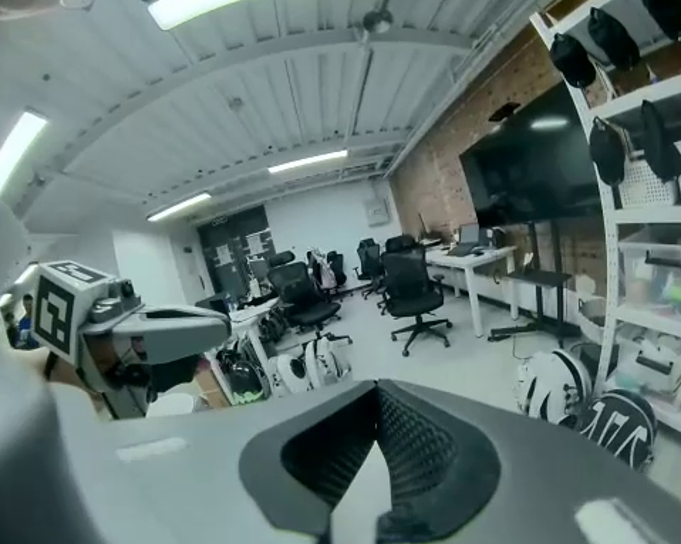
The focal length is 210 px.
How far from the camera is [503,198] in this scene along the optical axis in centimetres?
122.3

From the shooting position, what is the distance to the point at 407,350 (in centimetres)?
183.1

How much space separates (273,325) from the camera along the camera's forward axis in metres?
3.283

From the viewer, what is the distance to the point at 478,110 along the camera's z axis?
151.8cm

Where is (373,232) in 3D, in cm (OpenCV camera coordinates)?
(70.2, -87.6, 459.9)

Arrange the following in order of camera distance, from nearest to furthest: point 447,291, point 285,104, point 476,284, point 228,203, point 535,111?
point 535,111
point 285,104
point 476,284
point 447,291
point 228,203

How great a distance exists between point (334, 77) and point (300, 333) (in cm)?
333.1

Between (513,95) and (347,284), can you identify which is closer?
(513,95)

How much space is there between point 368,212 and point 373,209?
0.114 meters

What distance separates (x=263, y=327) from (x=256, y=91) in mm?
2861

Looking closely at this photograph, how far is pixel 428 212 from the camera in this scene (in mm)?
3289

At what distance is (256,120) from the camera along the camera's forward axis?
2.231 m

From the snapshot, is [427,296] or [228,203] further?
[228,203]

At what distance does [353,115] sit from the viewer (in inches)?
95.15

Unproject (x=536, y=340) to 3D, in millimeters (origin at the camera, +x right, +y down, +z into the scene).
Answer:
(1553, 562, 1239)

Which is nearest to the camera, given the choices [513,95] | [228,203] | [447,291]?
[513,95]

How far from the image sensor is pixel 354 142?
3.119m

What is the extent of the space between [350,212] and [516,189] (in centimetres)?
368.6

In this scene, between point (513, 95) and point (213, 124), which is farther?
point (213, 124)

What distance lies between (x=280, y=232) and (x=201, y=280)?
2261mm

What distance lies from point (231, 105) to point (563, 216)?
296.1 centimetres

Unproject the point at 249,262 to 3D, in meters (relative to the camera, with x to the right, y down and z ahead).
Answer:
(-1.343, -0.146, 3.119)

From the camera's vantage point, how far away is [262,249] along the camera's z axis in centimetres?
476.2
